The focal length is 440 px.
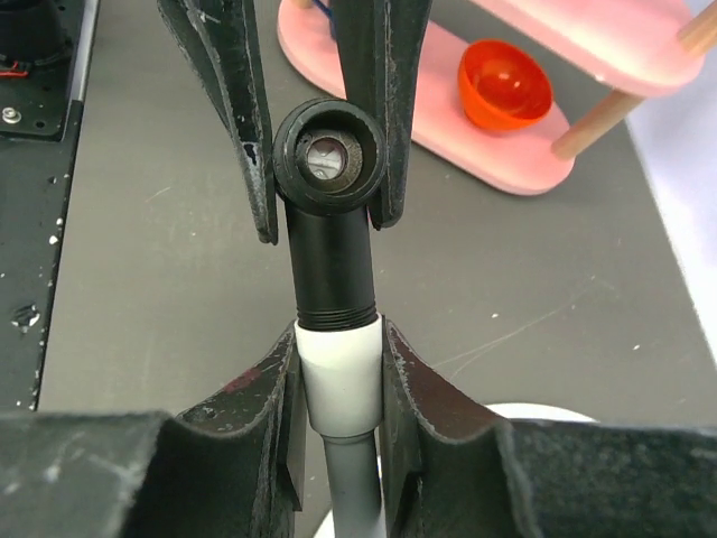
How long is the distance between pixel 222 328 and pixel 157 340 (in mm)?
51

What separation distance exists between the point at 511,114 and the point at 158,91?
376mm

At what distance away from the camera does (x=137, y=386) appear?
338 millimetres

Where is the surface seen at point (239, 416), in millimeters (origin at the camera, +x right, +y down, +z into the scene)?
(-21, 25, 76)

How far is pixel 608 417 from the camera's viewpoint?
0.45 m

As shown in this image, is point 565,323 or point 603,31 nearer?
point 603,31

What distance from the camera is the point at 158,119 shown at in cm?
42.8

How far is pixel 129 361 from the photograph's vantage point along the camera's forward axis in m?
0.34

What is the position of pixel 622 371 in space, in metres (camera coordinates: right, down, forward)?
(0.293, 0.110, 0.482)

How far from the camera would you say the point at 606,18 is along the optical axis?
14.48 inches

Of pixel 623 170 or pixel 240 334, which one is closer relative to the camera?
pixel 240 334

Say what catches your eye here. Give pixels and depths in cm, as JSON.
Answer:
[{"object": "black connector", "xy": [331, 241], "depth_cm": 10.6}]

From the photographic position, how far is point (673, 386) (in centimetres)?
49.6

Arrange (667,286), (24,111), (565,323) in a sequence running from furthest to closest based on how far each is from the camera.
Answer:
(667,286)
(565,323)
(24,111)

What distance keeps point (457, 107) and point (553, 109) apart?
0.483 ft

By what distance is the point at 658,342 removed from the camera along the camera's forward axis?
514 mm

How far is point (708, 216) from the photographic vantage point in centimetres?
57.3

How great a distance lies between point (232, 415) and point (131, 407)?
307mm
